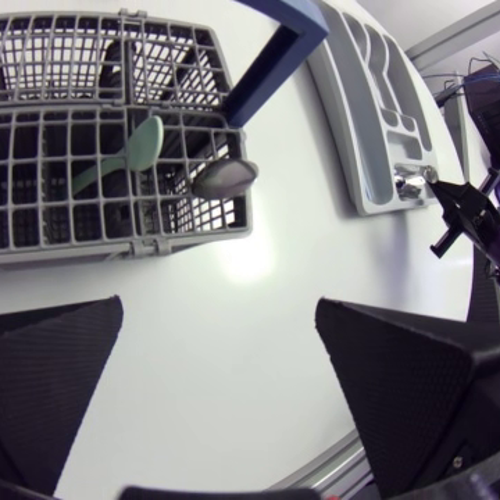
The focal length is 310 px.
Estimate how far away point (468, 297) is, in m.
0.562
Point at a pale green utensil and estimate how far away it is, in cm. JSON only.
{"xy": [146, 143], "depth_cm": 13.7}
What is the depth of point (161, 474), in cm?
22.2
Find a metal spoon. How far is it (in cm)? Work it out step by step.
Position in the image: (228, 172)
Opposite edges: (193, 179), (256, 179)
Apparent span = 256 - 193 = 63 px
Actual span: about 3.1 cm
Depth = focal length * actual span / apparent span = 310 * 3.1 / 63 = 15.3 cm
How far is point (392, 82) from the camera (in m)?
0.524
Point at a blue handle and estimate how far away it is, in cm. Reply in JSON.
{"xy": [267, 70], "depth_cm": 14.0}
